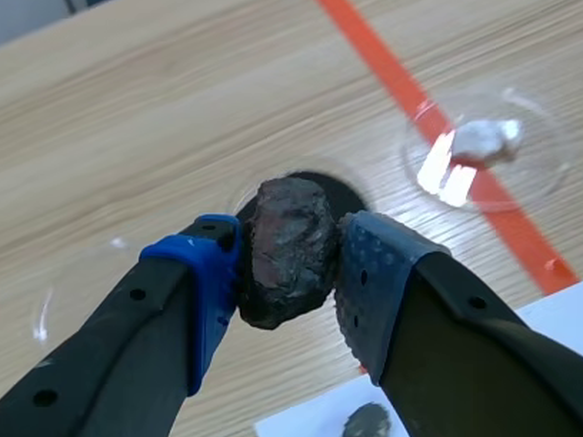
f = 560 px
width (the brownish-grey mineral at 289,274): 0.020 m
